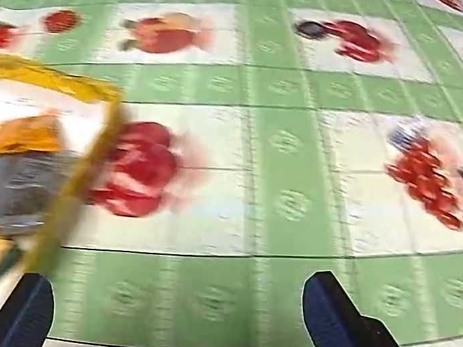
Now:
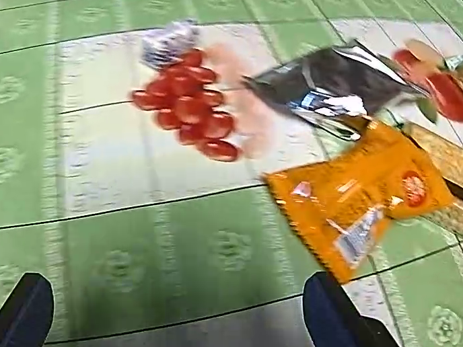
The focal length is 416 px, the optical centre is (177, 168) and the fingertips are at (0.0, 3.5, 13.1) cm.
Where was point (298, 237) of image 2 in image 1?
out of view
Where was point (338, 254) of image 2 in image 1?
out of view
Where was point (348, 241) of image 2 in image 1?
out of view
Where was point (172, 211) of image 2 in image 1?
[424, 261]
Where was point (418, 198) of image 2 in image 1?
out of view
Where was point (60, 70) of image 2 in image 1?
[326, 135]
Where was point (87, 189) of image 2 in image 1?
[365, 236]
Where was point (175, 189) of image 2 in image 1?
[425, 246]
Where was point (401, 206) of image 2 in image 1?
out of view
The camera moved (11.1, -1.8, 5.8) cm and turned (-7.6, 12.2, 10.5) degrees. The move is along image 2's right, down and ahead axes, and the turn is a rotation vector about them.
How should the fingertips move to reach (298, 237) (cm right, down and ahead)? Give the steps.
Match in image 1: out of view, so can't triangulate
Estimated depth ≈ 18.8 cm
Right of the camera ≈ 5.7 cm
Down from the camera ≈ 3.2 cm
From the fingertips = (right, down, depth) - fingertips = (5.7, 3.2, 18.8) - (0.0, 3.5, 13.1) = (5.7, -0.3, 5.7) cm
Is that point where the fingertips would close? no
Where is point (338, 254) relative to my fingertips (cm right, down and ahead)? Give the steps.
Match in image 1: out of view, so can't triangulate
Estimated depth ≈ 17.4 cm
Right of the camera ≈ 7.3 cm
Down from the camera ≈ 3.9 cm
From the fingertips = (right, down, depth) - fingertips = (7.3, 3.9, 17.4) - (0.0, 3.5, 13.1) = (7.3, 0.4, 4.3) cm
Is that point where the fingertips would close? no
